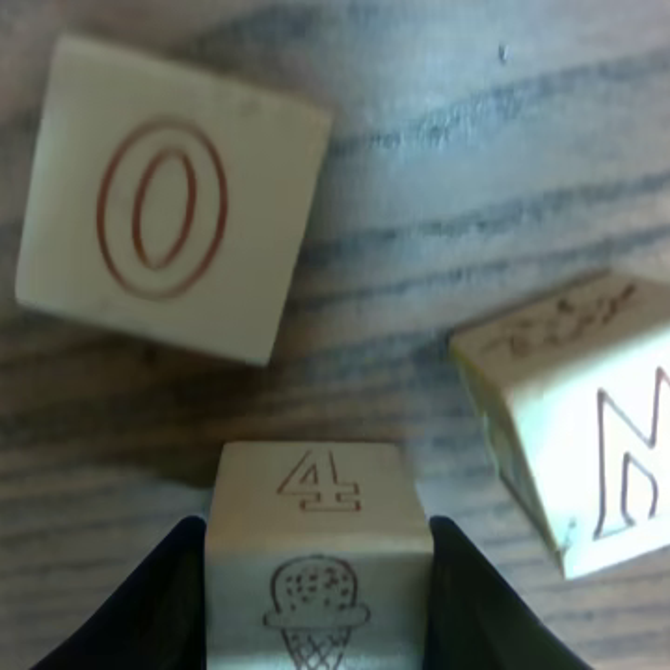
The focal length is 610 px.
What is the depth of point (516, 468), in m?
0.085
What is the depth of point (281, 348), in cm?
10.2
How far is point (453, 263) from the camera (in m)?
0.099
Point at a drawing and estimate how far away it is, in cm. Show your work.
Pixel: (315, 615)
Edges: (270, 612), (369, 612)
Size in the image = 369 − 270 = 99 px
Real size ≈ 1.3 cm
Depth = focal length × real size / size in the image = 610 × 1.3 / 99 = 8.0 cm
